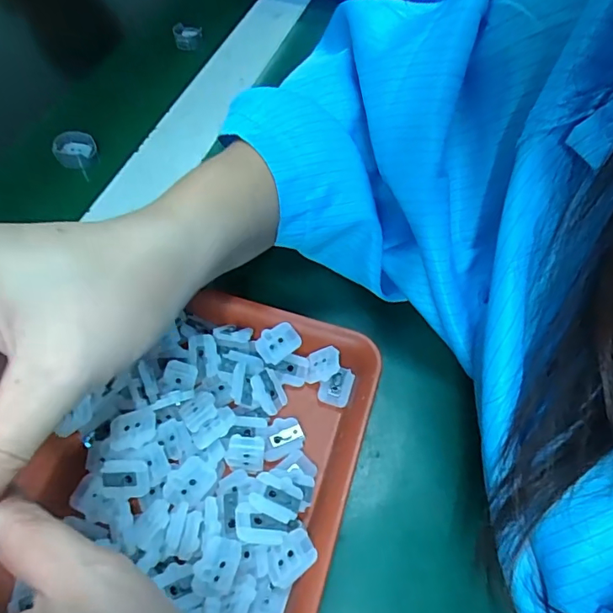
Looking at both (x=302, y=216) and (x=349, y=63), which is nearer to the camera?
(x=302, y=216)

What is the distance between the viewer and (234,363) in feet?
0.797

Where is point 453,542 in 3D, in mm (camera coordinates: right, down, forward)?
(65, 105, 217)

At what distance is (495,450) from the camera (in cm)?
18.7

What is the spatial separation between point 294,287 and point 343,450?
0.353 ft

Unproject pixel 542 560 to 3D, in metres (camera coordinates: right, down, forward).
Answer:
(0.088, 0.095, 0.182)

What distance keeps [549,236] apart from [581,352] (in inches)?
1.69

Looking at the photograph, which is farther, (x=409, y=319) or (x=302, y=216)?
(x=409, y=319)

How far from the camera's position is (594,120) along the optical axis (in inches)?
6.25

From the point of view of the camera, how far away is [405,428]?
25.0cm

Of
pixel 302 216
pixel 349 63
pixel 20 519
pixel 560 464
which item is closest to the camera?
pixel 20 519

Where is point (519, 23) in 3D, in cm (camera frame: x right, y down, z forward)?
(9.0, -12.0, 20.7)

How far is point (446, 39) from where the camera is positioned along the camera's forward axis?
0.695 feet

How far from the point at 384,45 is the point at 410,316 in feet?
0.460

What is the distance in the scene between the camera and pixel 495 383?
0.610 ft

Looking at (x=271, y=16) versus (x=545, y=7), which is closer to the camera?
(x=545, y=7)

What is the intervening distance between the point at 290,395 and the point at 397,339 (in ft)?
0.231

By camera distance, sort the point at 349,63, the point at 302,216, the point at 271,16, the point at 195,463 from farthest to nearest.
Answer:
the point at 271,16 > the point at 349,63 > the point at 302,216 > the point at 195,463

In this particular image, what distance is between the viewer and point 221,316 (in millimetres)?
263

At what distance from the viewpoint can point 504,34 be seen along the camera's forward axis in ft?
0.698

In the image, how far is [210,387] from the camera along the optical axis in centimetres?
24.7

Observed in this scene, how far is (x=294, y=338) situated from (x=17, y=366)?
13.3cm

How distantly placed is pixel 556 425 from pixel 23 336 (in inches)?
7.22
